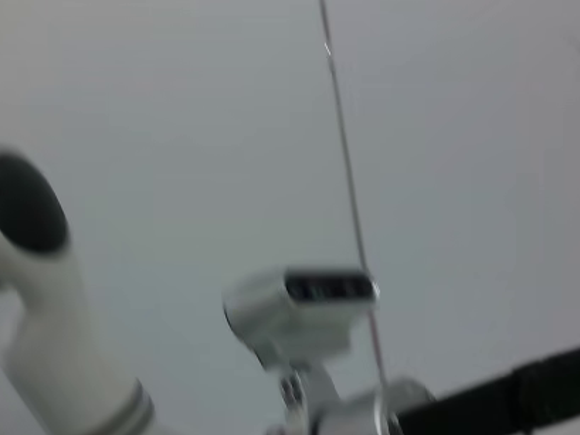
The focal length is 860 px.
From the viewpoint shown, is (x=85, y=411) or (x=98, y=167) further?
(x=98, y=167)

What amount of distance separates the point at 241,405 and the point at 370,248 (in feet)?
0.62

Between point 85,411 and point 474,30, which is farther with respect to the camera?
point 474,30

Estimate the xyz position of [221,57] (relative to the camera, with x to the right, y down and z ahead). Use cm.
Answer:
(-6.3, -14.9, 79.9)

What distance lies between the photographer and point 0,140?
78.7 centimetres

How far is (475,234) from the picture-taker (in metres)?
0.80

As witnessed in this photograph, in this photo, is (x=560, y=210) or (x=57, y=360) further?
(x=560, y=210)

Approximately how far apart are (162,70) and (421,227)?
281 millimetres

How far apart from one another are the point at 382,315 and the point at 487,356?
0.10 meters

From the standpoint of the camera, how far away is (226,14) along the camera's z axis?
802 mm

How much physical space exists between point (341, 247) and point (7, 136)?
324 mm

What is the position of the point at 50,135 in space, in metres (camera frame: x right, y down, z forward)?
(-0.221, -0.076, 0.789)

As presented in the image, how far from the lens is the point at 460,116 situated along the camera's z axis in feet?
2.65

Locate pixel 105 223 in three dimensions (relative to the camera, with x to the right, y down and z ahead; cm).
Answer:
(-17.1, 0.5, 78.9)

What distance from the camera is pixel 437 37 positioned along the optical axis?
0.81 meters

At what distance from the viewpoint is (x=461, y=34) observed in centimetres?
81.4

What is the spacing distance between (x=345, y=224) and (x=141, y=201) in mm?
190

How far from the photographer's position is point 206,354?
31.06 inches

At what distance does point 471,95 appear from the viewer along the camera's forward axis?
0.81 metres

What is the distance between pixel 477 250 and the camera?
803 millimetres

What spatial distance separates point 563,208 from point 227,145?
316 millimetres
